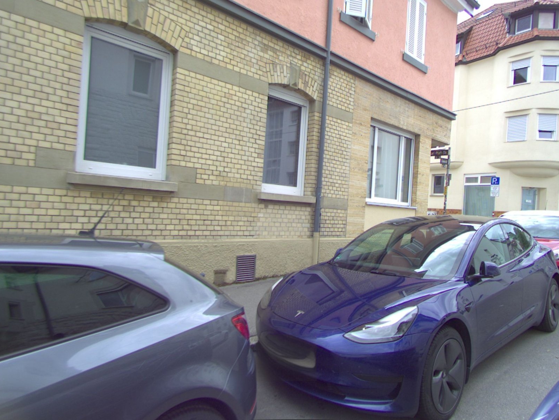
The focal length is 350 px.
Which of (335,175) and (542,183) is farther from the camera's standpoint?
(542,183)

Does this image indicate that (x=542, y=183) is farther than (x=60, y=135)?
Yes

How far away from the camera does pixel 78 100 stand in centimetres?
450

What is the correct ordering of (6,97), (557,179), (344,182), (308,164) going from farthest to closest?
(557,179)
(344,182)
(308,164)
(6,97)

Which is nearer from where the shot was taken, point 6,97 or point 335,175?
point 6,97

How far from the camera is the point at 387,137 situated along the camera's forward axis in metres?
9.05

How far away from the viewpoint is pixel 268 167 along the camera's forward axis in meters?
6.72

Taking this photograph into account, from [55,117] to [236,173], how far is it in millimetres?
2603

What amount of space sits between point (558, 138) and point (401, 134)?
579 inches

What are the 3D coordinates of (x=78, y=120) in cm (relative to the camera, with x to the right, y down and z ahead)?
(-264, -112, 466)

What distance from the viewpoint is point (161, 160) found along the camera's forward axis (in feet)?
17.7

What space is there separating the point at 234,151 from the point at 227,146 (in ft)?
0.58

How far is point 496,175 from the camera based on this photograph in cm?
1860

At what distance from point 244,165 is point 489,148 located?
19.8m

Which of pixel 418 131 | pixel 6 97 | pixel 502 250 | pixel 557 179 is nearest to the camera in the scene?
pixel 502 250

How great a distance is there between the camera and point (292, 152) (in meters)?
7.10

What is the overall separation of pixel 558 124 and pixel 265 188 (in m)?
19.6

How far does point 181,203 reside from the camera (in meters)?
5.36

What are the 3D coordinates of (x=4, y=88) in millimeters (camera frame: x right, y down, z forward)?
(-3078, -1308, 3997)

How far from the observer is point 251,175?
610 centimetres

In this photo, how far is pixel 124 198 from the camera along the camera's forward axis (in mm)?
4835

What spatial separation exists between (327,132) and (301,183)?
1158 millimetres

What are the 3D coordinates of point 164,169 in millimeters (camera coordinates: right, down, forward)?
(-1766, -591, 5386)
